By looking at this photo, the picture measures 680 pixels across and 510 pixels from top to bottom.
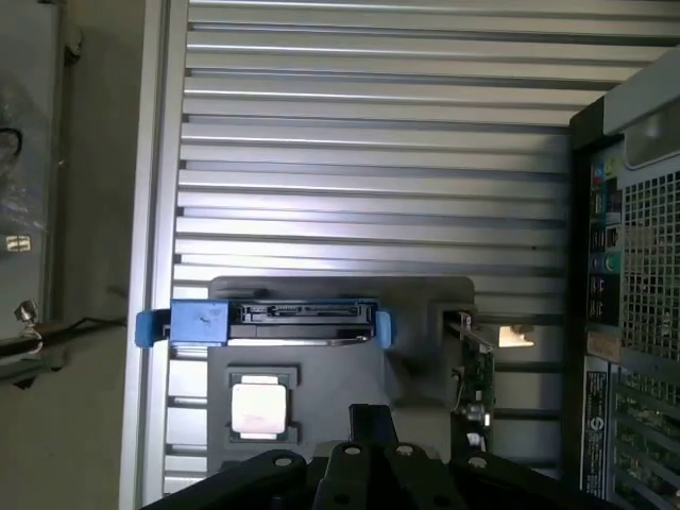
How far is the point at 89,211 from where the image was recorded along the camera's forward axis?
120.8 cm

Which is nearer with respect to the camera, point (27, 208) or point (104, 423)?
point (27, 208)

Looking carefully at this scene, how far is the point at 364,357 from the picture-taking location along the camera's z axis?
34.1 centimetres

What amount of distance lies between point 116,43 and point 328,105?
1.206 meters

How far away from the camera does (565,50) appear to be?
1.159ft

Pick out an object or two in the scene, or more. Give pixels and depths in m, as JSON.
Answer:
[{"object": "gpu", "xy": [474, 378], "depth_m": 0.285}]

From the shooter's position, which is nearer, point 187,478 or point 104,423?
point 187,478

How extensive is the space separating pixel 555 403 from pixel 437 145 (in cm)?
23.7

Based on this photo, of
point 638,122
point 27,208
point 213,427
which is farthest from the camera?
point 27,208

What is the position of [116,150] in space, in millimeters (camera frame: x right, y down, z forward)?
(-652, -322, 1215)

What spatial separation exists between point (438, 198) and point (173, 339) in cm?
24.5

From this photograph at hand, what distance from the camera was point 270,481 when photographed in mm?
93

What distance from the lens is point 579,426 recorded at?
326 mm

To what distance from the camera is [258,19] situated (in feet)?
1.185

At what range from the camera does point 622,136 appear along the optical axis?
0.293 metres

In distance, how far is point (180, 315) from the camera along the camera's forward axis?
18.9 cm

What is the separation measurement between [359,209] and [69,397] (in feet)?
4.106

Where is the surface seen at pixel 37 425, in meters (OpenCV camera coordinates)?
(-0.879, 0.483, 1.206)
